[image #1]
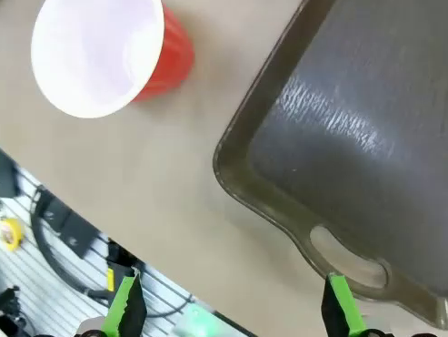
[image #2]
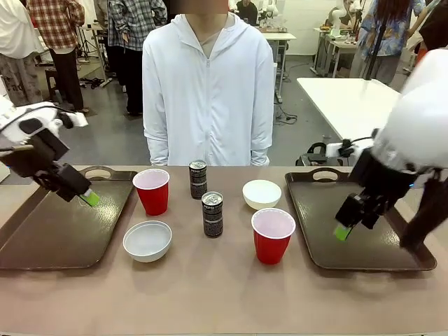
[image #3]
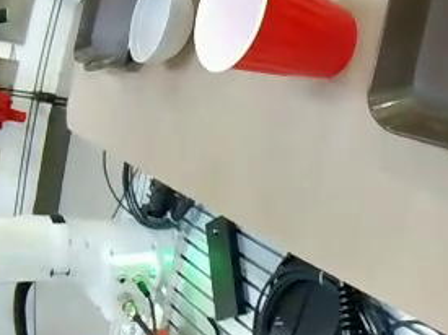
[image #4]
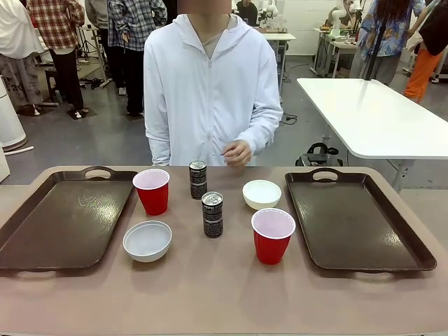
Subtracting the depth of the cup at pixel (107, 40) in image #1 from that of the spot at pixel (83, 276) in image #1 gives thirty-four centimetres.
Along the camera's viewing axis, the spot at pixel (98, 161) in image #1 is thirty-two centimetres out.
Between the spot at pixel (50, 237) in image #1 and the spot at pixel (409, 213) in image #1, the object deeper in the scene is the spot at pixel (50, 237) in image #1.
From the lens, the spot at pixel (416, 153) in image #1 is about twenty-four centimetres away.
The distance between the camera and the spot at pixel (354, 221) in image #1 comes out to twenty-seven centimetres.
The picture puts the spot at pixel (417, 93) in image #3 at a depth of forty-one centimetres.
